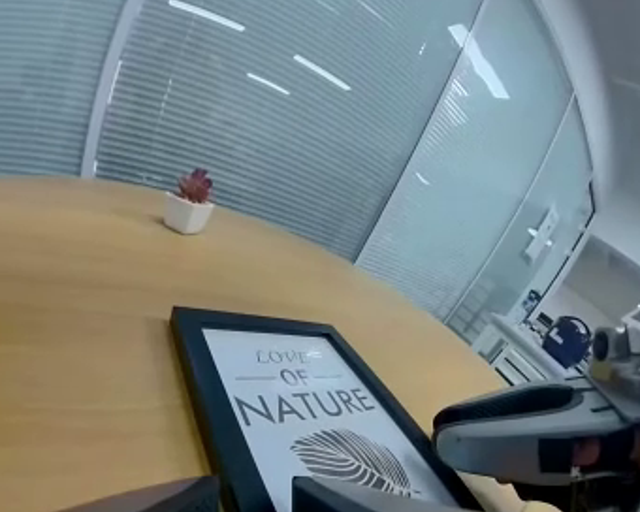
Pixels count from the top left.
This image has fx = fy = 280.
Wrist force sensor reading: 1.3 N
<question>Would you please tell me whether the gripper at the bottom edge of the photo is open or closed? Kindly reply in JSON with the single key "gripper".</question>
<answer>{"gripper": "open"}</answer>
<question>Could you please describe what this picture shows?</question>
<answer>A black-framed print reading "Love of Nature" lies on a wooden table with a small reddish succulent in a white pot, in front of glass panels with blinds, with parts of robotic grippers visible at the edges.</answer>
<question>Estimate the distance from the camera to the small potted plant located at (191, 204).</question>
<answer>around 0.351 m</answer>
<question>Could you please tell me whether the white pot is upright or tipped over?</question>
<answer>The white pot is upright.</answer>
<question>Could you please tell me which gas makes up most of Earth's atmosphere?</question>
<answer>Nitrogen makes up most of Earth's atmosphere.</answer>
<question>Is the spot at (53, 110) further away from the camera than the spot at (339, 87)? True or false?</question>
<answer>false</answer>
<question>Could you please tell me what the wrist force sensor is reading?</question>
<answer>The wrist force sensor is reading 1.3 N.</answer>
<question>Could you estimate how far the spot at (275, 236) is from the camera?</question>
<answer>around 0.623 m</answer>
